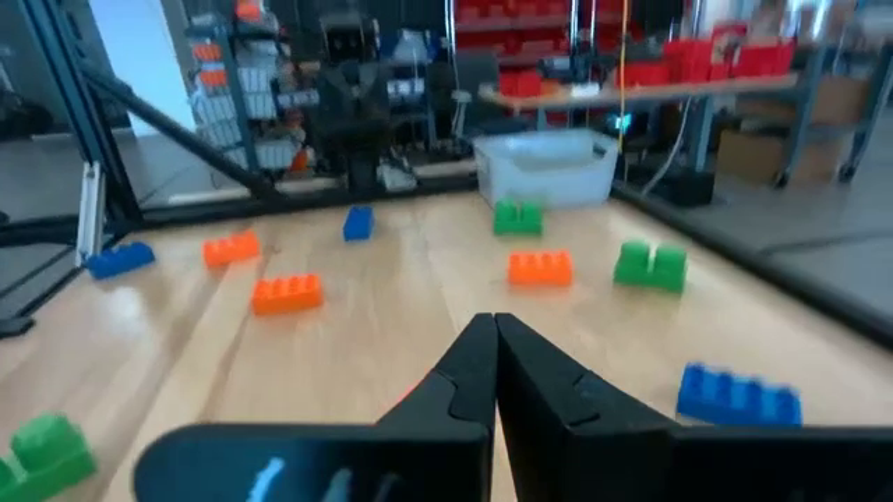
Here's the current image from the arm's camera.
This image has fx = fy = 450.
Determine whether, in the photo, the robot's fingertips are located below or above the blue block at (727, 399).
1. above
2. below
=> 1
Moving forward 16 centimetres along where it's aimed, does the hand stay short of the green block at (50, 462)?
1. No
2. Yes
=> 1
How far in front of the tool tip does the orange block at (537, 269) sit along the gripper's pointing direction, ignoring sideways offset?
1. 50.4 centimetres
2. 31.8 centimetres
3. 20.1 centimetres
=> 2
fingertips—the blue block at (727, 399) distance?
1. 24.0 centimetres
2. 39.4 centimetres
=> 1
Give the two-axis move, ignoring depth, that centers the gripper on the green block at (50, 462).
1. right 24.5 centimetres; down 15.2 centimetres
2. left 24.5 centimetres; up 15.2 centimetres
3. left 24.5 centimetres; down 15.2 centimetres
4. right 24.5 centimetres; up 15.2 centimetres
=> 3
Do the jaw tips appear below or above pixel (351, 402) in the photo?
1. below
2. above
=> 2
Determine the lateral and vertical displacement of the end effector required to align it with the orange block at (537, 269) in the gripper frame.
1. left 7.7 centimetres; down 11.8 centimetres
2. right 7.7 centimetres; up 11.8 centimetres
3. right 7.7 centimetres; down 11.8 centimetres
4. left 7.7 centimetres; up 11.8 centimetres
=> 3
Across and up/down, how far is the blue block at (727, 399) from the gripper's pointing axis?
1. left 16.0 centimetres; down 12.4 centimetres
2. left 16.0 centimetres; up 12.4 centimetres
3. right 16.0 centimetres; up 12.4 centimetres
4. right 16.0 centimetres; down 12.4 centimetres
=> 4
